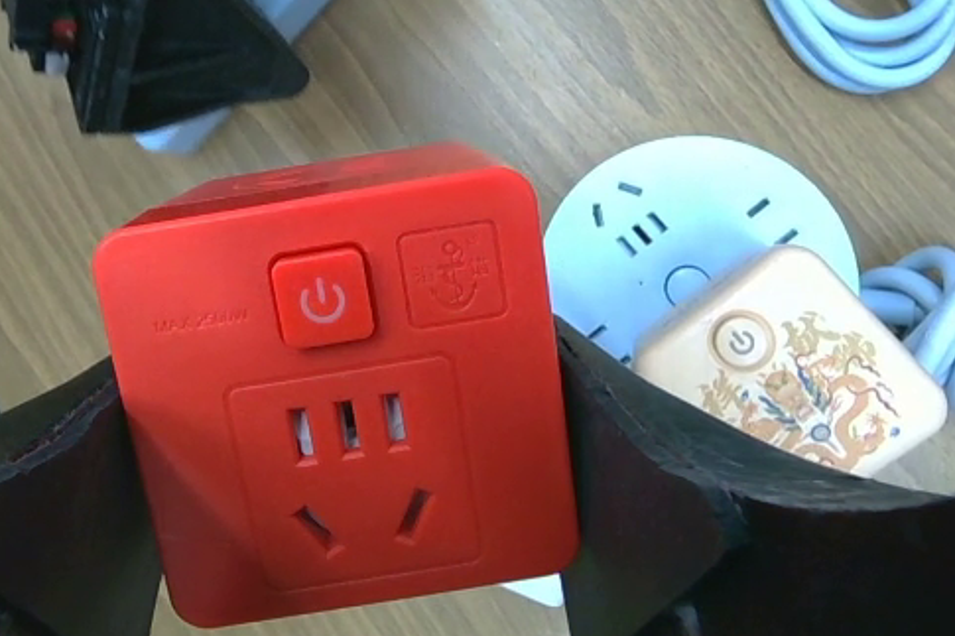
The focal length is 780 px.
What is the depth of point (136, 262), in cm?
10.0
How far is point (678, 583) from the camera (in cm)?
7.1
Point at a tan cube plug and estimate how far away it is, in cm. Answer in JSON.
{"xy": [774, 351], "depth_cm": 19.0}
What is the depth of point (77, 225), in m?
0.357
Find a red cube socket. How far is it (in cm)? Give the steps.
Location: (333, 327)
Edges: (129, 417), (555, 350)
Apparent size = √((555 - 129)² + (417 - 350)²) = 431 px
Actual size ≈ 5.7 cm
Distance = focal length × actual size / apparent size = 780 × 5.7 / 431 = 10.3 cm
